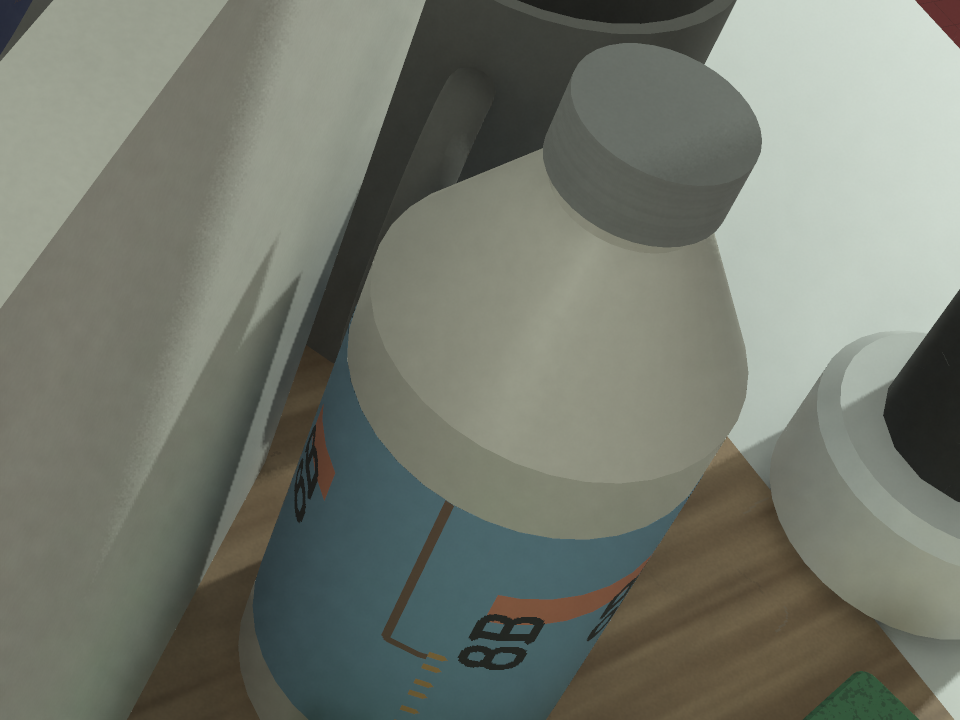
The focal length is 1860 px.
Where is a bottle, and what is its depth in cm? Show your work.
Pixel: (513, 413)
Edge pixels: (344, 339), (703, 472)
Size in the image = sqrt((703 - 344)**2 + (472 - 339)**2) = 383 px
True size ~ 6.3 cm
Distance = focal length * true size / size in the image = 1860 * 6.3 / 383 = 30.6 cm
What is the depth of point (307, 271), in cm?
32.0
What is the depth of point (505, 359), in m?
0.28
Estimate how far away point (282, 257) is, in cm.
27.7
